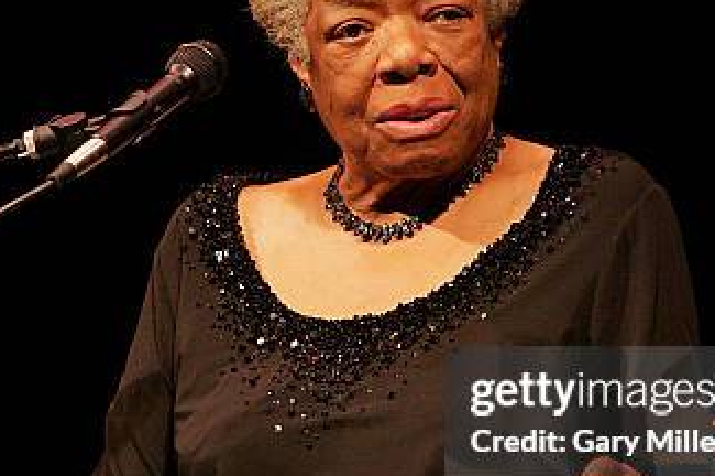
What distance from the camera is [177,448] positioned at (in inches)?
215

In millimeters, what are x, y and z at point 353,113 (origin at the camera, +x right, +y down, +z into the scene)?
(-6, -160, 5403)

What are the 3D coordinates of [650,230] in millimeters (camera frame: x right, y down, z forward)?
(361, -9, 5179)

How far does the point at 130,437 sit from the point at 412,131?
609mm

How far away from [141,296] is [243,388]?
4.27 feet

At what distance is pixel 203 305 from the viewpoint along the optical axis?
558cm

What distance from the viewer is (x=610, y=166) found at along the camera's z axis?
17.5 feet

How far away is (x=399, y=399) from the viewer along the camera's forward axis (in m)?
5.12

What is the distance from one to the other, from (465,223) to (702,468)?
2.05 feet

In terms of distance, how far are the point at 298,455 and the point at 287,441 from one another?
0.09 feet

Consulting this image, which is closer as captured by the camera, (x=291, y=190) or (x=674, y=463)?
(x=674, y=463)

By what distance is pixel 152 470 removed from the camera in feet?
18.3

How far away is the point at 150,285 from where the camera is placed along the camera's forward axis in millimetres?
5763

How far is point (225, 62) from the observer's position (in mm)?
4942

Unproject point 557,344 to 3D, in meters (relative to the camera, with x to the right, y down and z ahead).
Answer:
(0.24, 0.13, 5.11)

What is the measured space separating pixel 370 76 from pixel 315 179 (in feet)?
1.70

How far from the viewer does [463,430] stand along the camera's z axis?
16.5 ft

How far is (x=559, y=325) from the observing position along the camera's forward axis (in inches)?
201

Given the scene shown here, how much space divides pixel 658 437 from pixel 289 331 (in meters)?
0.61
